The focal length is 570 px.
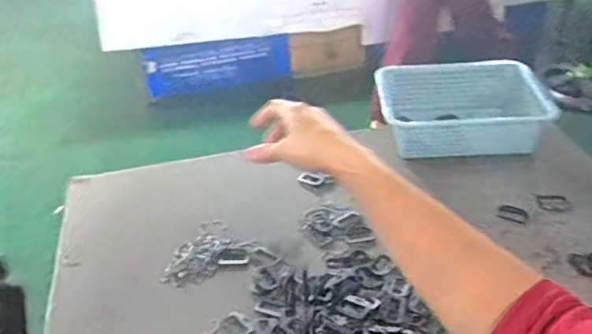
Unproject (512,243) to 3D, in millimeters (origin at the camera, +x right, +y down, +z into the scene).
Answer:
(423, 149, 1115)

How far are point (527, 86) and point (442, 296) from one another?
1076 mm

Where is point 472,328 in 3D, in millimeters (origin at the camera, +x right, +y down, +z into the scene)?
(139, 126, 447)

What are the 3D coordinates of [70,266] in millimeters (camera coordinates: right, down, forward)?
(-457, 202, 1154)

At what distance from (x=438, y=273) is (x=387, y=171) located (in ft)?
0.303

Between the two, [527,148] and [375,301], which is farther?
[527,148]

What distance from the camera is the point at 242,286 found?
1064 mm

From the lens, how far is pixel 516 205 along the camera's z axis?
1.169m

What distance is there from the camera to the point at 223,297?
3.478 ft

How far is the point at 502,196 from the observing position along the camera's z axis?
119.7cm

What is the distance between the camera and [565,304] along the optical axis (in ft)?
1.296

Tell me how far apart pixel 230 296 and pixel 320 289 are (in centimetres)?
17.0

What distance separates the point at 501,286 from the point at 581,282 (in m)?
0.671

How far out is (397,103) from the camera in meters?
1.475

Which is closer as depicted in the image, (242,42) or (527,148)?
(527,148)

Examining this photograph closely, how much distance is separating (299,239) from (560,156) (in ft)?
1.973

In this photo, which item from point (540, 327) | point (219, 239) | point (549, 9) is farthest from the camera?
point (549, 9)

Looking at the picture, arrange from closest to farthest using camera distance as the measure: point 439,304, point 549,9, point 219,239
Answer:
1. point 439,304
2. point 219,239
3. point 549,9

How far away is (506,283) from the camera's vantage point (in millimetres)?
431

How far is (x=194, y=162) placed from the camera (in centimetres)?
139.6

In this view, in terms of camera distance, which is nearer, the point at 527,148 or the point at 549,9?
the point at 527,148

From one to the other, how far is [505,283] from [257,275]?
700 millimetres

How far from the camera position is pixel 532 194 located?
118.9 centimetres
